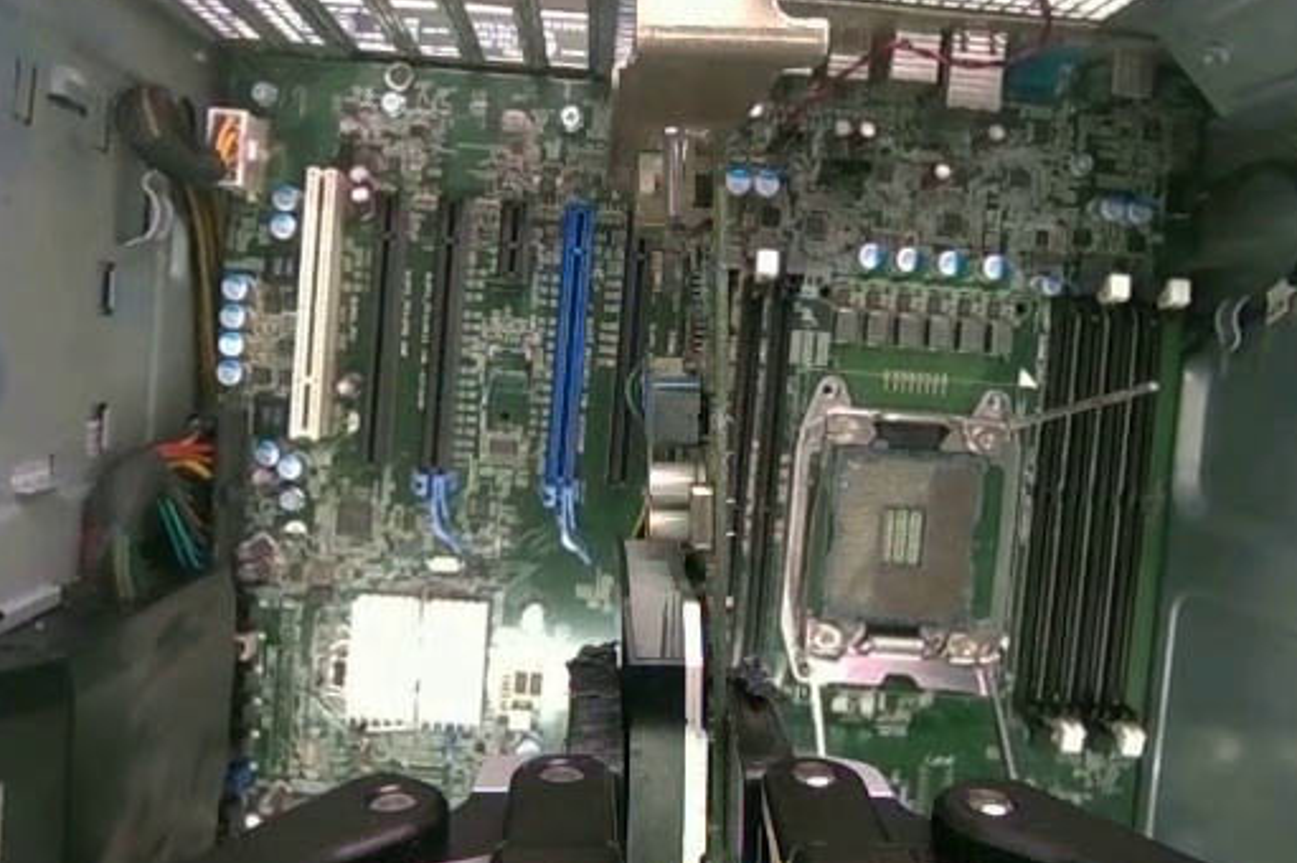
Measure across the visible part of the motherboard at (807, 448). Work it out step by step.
True size: about 30.6 cm
Edges: (252, 436), (1168, 456)
Size in pixels = sqrt((1168 - 252)^2 + (456 - 436)^2) = 916 px
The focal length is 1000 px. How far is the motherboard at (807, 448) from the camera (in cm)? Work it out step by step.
Depth = focal length * true size / size in pixels = 1000 * 30.6 / 916 = 33.4 cm
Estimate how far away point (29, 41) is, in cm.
22.3
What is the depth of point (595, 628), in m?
0.33
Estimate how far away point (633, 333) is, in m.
0.33
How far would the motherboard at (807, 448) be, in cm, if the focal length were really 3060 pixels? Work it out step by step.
Depth = focal length * true size / size in pixels = 3060 * 30.6 / 916 = 102.2 cm
